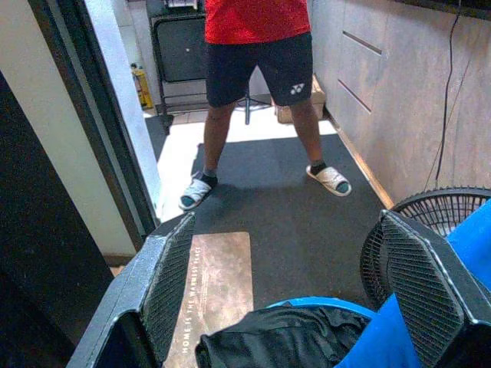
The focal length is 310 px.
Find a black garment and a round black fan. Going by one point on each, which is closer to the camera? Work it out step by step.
Black garment: at (229, 87), depth ~ 113.6 cm
Round black fan: at (440, 208), depth ~ 56.9 cm
Comparison: 56.9 < 113.6
Closer: round black fan
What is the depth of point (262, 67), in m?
1.11
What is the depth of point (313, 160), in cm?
138.6
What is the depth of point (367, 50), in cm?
127.7
